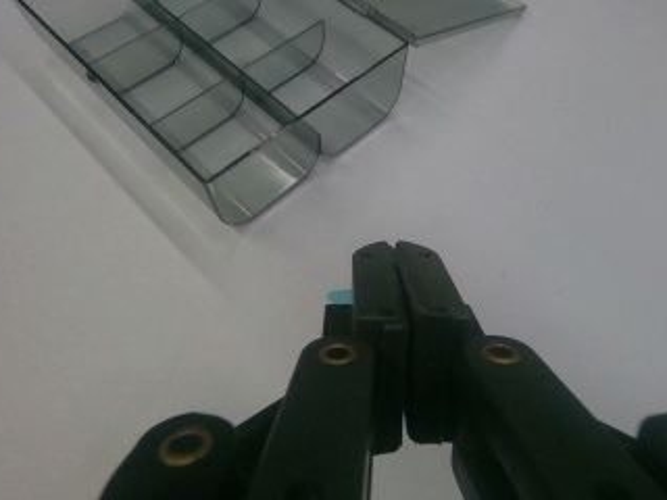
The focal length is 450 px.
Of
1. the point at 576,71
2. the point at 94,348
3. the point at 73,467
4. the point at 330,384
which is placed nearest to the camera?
the point at 330,384

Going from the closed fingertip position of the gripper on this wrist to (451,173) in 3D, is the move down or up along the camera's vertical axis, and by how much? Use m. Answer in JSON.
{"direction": "up", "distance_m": 0.047}

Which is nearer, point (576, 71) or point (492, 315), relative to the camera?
point (492, 315)

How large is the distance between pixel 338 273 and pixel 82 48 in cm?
22.1

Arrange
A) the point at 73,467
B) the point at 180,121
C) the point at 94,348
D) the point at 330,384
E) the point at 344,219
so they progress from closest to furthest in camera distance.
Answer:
the point at 330,384 → the point at 73,467 → the point at 94,348 → the point at 344,219 → the point at 180,121

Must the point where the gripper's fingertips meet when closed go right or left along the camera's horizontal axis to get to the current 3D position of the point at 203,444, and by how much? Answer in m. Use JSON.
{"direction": "left", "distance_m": 0.028}

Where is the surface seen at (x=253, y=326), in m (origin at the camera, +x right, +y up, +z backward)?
(-0.035, -0.034, -0.201)

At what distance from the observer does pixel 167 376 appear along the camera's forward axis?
191 mm

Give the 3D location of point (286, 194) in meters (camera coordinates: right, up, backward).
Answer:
(-0.024, 0.028, -0.234)

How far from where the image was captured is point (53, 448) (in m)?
0.178

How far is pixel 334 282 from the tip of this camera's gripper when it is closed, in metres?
0.100

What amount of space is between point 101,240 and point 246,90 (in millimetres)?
110

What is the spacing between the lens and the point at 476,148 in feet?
0.811

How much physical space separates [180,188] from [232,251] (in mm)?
48

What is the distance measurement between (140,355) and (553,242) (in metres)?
0.199

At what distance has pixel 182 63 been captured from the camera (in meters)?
0.275

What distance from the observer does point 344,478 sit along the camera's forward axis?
0.159 feet

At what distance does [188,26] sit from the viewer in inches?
10.26

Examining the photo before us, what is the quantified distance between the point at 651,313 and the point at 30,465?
0.269 m

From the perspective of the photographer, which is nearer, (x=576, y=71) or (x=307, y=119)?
(x=307, y=119)

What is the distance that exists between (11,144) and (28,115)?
0.022 metres

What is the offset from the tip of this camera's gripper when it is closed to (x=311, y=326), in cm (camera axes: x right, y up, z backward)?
(-2.1, -2.7, -8.9)

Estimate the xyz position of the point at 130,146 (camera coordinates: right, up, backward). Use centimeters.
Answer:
(-11.1, 5.6, -24.9)

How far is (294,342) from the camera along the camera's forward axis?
0.198 metres

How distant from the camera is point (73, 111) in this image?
261 mm

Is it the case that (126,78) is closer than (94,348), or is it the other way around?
(94,348)

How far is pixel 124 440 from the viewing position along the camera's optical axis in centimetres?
18.0
